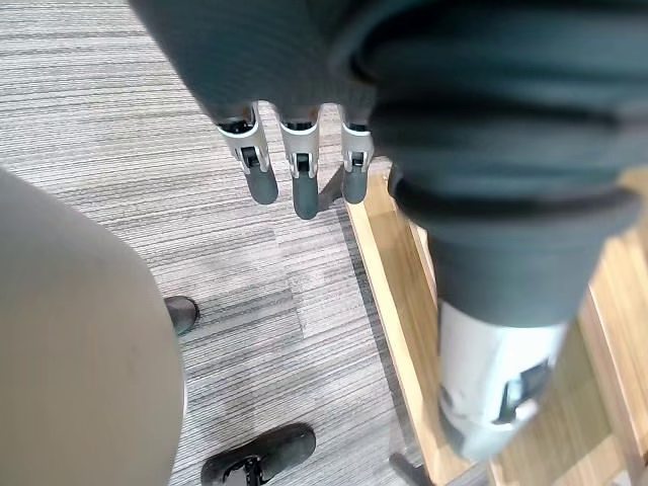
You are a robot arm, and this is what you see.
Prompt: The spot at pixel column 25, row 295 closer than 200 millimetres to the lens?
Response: Yes.

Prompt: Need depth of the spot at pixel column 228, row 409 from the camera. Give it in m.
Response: 0.495 metres.

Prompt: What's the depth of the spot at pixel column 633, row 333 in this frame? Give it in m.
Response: 0.206 metres.

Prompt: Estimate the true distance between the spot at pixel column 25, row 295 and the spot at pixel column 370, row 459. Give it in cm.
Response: 60.6 centimetres.

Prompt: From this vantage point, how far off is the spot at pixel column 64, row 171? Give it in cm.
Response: 46.9 centimetres.

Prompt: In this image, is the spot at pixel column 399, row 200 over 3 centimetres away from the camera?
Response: Yes.

